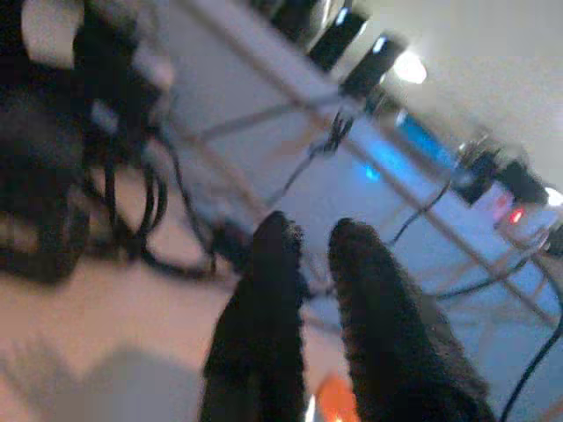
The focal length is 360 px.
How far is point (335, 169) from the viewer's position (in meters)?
0.45

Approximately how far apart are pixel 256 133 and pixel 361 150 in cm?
13.1

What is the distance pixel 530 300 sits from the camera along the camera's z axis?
0.45 metres

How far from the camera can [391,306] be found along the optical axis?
6.7 cm

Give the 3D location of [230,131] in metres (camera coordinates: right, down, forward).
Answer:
(-0.068, -0.099, 0.449)

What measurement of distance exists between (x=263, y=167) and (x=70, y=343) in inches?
12.46

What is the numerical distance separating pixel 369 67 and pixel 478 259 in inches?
11.15

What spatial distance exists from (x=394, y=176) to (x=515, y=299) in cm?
22.9

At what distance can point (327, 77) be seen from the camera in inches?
16.51

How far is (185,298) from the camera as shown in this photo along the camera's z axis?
0.914ft

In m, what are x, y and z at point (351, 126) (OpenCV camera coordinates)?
(0.080, -0.098, 0.420)

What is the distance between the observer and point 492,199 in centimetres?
49.3

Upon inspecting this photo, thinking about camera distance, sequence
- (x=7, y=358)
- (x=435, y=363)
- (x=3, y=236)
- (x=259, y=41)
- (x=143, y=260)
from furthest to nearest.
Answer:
(x=259, y=41) > (x=143, y=260) > (x=3, y=236) > (x=7, y=358) > (x=435, y=363)

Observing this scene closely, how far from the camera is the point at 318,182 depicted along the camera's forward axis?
452 millimetres

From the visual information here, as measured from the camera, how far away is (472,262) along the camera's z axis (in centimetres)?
45.6

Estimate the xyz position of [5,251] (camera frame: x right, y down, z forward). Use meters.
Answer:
(-0.147, 0.022, 0.187)

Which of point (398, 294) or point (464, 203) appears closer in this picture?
point (398, 294)

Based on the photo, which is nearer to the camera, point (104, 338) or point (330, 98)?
point (104, 338)

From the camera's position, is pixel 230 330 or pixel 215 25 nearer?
pixel 230 330

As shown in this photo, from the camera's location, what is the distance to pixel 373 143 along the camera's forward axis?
428 millimetres

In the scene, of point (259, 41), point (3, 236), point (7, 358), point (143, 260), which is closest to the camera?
point (7, 358)

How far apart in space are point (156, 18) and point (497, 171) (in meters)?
0.49
